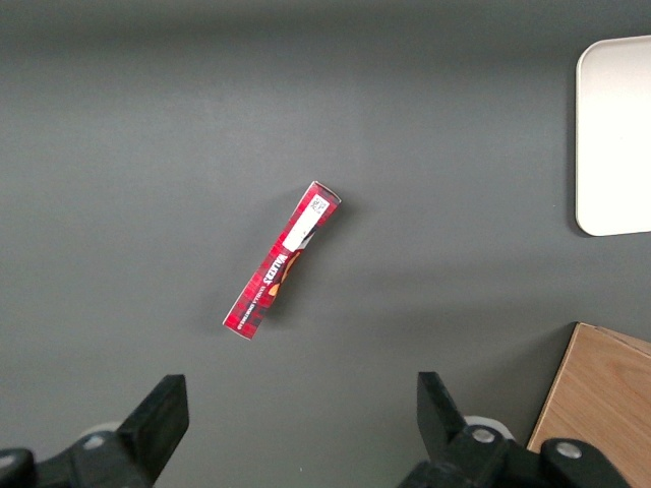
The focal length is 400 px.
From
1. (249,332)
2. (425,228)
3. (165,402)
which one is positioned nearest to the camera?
(165,402)

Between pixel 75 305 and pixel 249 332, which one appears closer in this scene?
pixel 249 332

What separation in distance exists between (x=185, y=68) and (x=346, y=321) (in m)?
0.413

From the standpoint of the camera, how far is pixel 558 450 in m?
0.091

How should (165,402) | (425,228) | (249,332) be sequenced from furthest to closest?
1. (425,228)
2. (249,332)
3. (165,402)

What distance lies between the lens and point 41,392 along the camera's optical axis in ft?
1.933

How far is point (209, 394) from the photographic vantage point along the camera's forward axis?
595 millimetres

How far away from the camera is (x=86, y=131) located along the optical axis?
0.532 m

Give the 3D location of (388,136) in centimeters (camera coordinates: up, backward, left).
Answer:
(15.4, -53.8, -8.1)

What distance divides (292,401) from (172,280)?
254 mm

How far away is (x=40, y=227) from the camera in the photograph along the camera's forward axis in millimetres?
551

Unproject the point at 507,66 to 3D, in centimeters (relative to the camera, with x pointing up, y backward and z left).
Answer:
(24.5, -52.5, -23.9)

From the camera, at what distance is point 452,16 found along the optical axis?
1.686ft

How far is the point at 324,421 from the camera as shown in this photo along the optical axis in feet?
1.989

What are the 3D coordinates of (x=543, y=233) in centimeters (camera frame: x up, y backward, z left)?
(2.3, -56.4, -30.9)

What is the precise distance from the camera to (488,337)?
58.8 cm

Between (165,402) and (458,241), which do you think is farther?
(458,241)

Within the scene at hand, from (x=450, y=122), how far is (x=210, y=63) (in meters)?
0.331

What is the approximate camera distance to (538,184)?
1.812 feet

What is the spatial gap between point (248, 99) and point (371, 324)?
0.361 metres

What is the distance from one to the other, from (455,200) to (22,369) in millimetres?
678

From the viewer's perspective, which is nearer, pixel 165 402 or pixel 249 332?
pixel 165 402

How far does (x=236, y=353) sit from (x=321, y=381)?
135 mm
